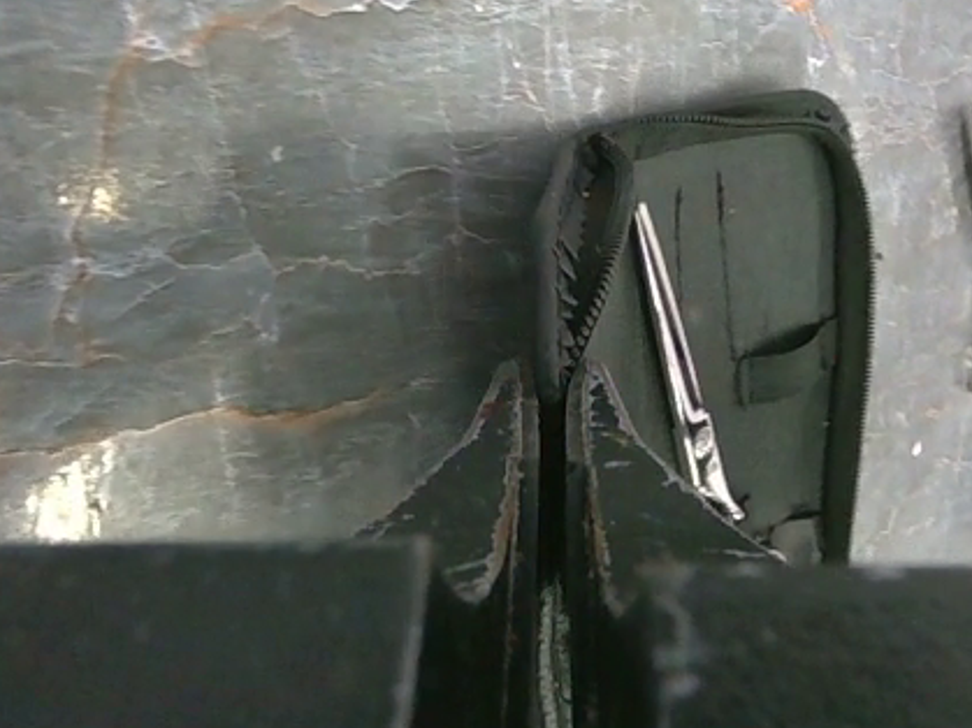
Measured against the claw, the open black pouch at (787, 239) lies right.
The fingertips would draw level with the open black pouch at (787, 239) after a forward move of 9.7cm.
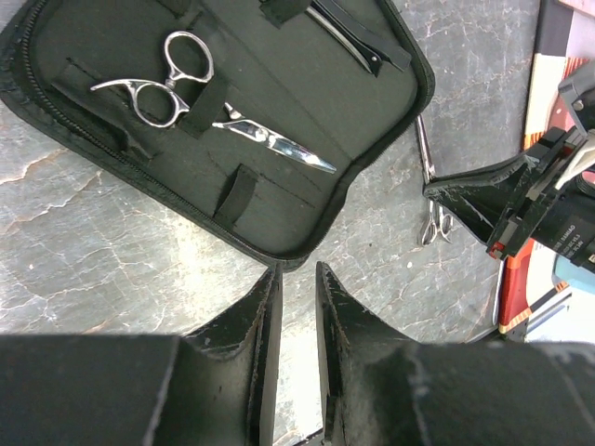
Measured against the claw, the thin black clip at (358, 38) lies right.
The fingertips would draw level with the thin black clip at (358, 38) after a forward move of 16.8cm.
